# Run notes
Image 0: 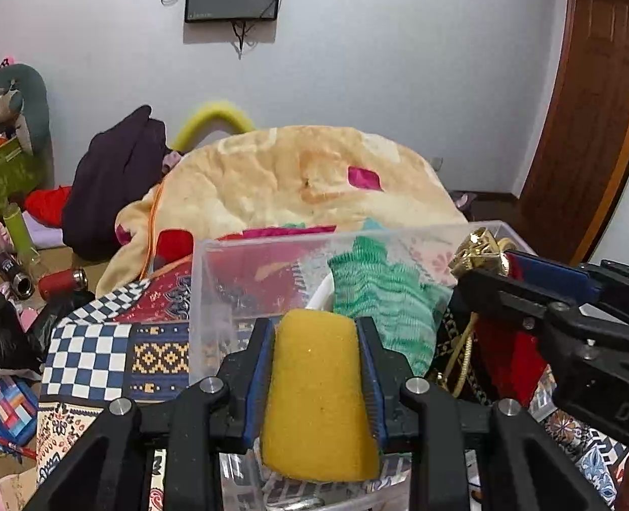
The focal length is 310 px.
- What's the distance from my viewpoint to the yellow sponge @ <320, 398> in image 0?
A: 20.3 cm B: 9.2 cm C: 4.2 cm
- B
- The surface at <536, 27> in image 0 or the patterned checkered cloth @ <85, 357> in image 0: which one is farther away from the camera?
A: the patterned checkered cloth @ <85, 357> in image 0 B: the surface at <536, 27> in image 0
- B
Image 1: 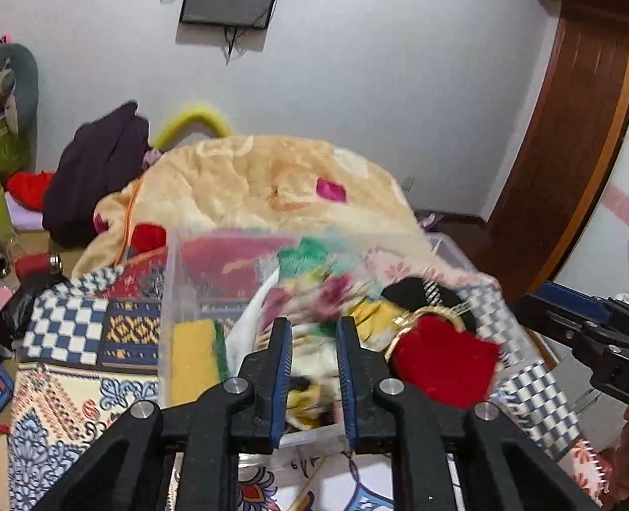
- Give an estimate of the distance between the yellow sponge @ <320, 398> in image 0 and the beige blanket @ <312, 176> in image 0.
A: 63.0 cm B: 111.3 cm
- A
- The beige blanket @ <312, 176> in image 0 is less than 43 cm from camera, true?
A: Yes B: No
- B
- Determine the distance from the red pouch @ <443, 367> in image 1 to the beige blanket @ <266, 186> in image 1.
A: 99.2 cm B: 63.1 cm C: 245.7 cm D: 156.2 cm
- B
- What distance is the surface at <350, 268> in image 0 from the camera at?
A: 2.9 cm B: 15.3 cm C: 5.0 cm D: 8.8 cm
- B
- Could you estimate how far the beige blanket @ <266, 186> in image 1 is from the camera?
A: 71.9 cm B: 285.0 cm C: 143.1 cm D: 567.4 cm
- A
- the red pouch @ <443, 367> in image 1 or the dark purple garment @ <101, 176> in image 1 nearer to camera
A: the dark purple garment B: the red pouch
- B
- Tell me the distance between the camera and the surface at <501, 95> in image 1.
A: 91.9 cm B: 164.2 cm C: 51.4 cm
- B
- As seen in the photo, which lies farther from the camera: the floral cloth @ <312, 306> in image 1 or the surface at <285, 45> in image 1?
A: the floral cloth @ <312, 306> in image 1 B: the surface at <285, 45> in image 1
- B
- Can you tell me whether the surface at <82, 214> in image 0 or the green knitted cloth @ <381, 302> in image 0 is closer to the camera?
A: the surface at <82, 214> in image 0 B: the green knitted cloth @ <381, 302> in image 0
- B
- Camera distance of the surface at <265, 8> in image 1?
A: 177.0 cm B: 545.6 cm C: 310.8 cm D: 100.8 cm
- D
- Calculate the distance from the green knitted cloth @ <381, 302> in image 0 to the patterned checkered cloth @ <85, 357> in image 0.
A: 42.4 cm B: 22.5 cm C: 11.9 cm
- B
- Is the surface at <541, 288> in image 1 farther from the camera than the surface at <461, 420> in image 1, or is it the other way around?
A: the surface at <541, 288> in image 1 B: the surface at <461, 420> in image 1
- A
